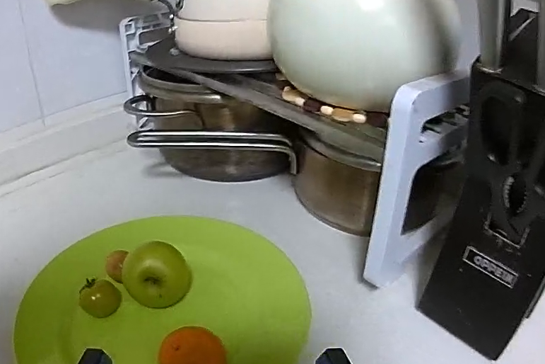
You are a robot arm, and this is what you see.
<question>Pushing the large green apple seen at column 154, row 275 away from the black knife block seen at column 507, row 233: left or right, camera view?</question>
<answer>Left.</answer>
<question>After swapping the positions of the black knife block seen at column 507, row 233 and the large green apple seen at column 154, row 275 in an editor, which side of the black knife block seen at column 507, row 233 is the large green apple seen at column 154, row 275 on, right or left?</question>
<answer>Right.</answer>
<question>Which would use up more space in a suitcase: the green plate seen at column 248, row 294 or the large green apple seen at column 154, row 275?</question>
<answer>The green plate.</answer>
